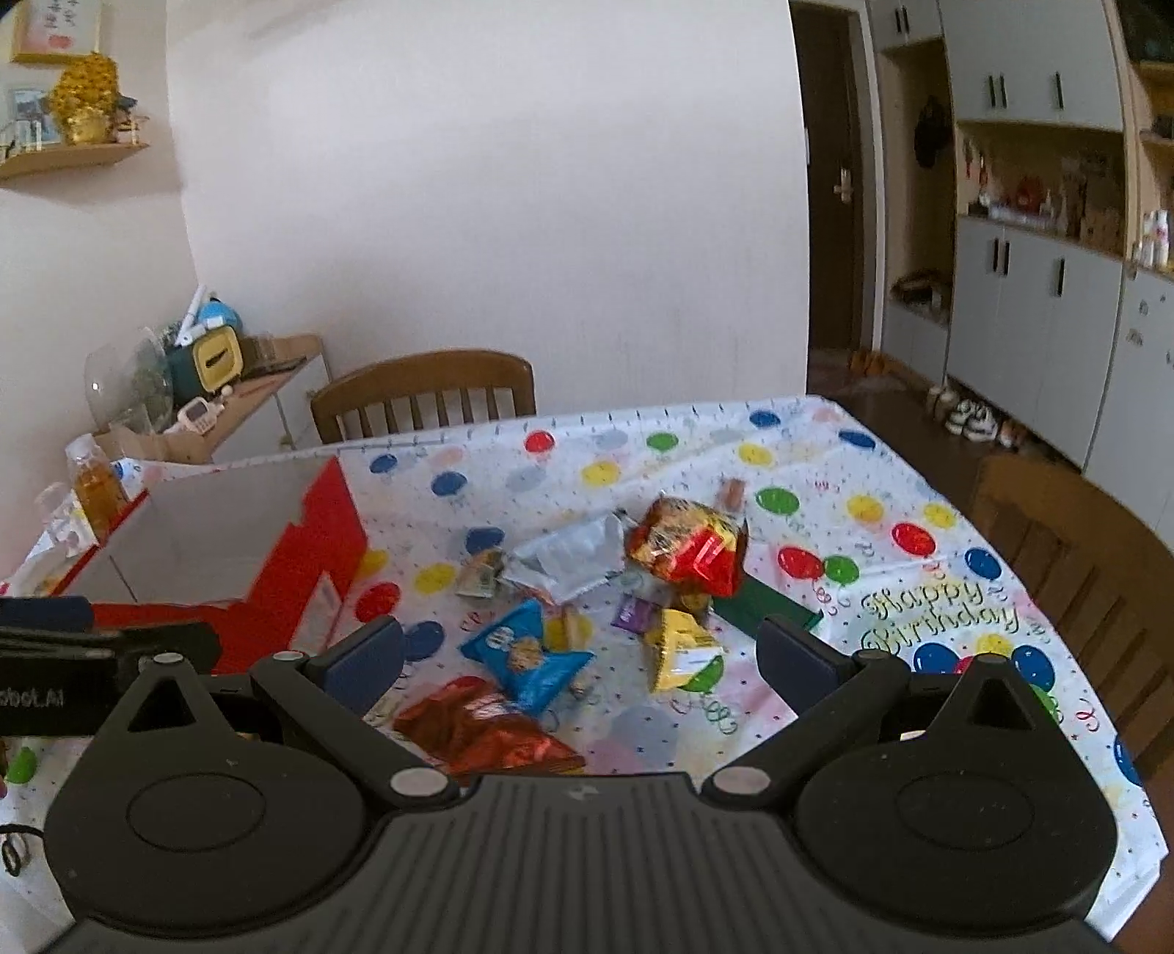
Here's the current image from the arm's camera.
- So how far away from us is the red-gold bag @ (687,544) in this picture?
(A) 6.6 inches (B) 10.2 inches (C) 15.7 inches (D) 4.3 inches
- (C)
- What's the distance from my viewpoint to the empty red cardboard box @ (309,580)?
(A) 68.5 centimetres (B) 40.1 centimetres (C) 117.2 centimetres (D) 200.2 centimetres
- (B)
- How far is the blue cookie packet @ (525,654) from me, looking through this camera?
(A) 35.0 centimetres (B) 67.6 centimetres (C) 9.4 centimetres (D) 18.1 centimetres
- (A)
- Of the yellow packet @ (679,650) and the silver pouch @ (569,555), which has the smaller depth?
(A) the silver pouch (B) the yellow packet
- (B)
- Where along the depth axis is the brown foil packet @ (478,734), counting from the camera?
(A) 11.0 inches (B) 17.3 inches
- (A)
